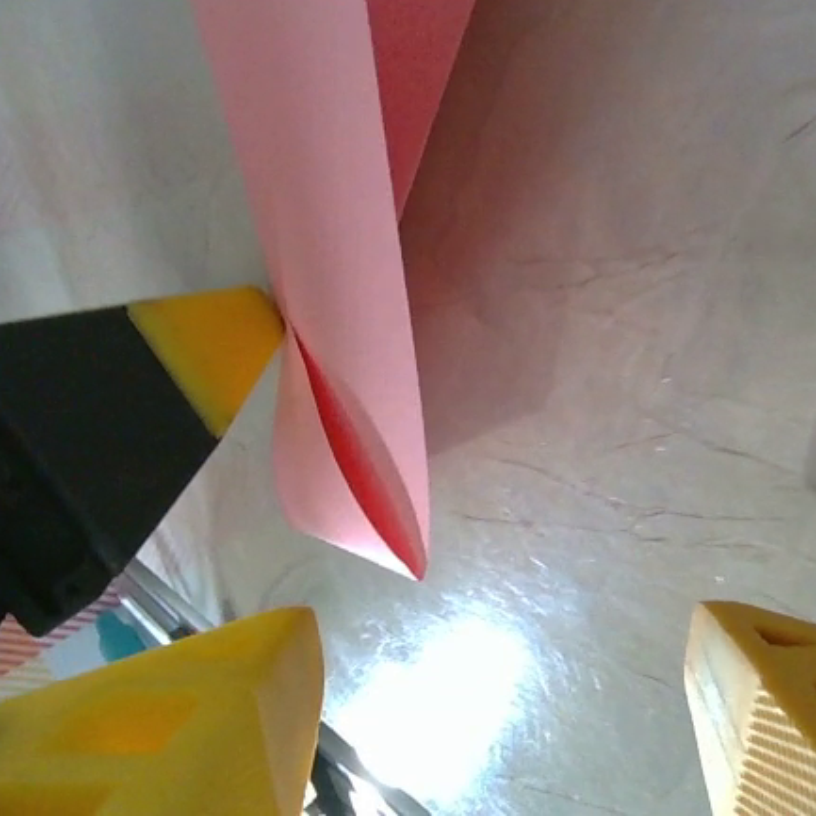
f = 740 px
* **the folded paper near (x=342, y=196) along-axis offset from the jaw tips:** 7.6 centimeters
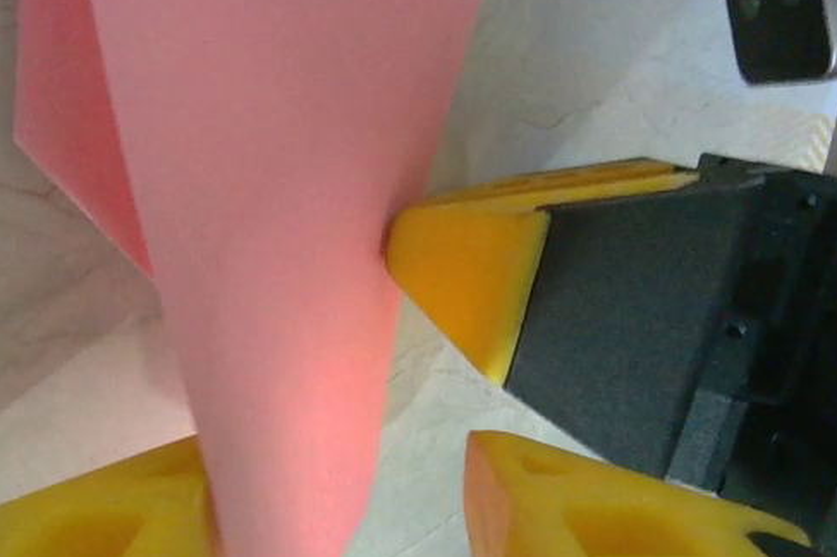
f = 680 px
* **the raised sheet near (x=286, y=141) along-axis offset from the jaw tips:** 4.5 centimeters
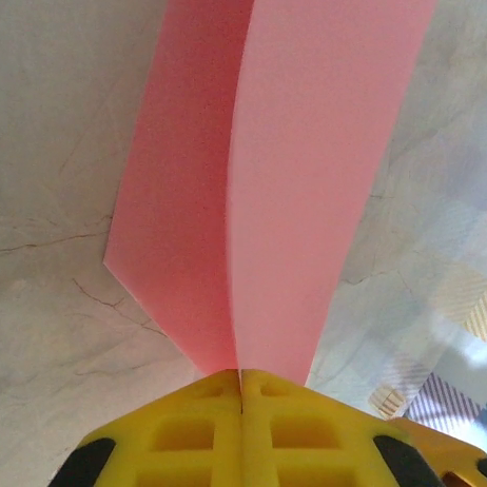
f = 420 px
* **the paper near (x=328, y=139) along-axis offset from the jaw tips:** 6.6 centimeters
